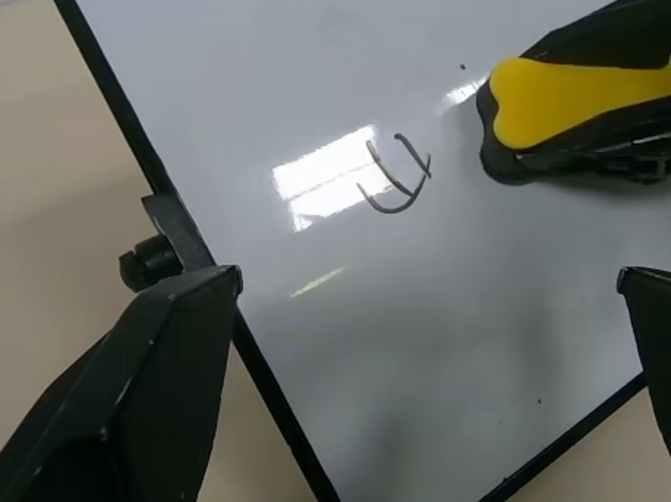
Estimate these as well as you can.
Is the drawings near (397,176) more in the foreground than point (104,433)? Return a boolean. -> false
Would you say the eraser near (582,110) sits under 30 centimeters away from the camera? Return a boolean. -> true
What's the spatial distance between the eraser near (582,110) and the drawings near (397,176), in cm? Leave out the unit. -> 5.6
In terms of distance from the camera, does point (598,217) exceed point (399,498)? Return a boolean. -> true
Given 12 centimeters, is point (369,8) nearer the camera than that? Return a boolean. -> false
